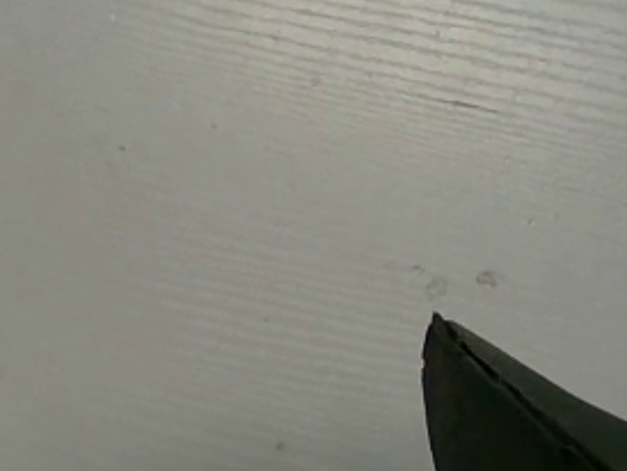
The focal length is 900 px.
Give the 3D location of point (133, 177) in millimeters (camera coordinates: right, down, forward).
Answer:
(-58, -19, 284)

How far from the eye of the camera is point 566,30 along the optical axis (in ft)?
0.885

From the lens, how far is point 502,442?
11.1cm

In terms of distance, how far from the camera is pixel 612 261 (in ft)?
0.878

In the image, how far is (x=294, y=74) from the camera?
279 mm

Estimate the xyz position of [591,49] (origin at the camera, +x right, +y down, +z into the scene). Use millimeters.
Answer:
(80, -54, 269)

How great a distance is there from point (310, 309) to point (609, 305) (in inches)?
3.41

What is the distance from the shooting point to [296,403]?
0.277 meters

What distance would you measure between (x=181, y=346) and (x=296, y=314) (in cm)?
3.8

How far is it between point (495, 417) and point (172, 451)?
7.32 inches

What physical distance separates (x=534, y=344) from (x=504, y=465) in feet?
0.540

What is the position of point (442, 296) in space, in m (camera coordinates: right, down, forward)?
(0.038, 0.018, 0.273)

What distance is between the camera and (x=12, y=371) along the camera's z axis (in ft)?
0.944

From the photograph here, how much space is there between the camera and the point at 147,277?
28.3 centimetres

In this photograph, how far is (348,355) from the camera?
0.275 m

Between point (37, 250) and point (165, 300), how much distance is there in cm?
4.7

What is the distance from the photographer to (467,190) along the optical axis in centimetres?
27.2

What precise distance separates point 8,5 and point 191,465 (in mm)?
162
